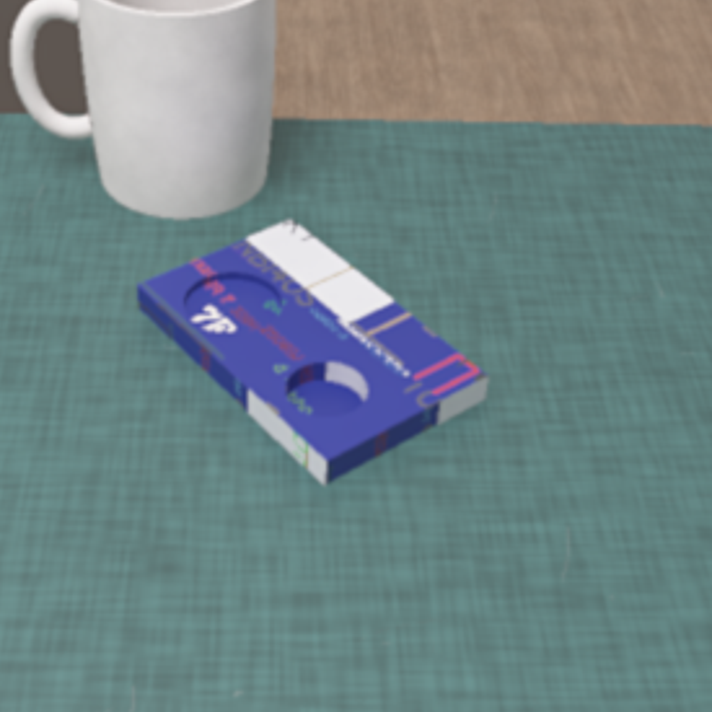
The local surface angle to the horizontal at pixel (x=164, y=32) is 90 deg.
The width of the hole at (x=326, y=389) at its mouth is 0.03 meters.
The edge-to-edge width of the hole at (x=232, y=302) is 0.04 meters.
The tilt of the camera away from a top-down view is 49 deg.
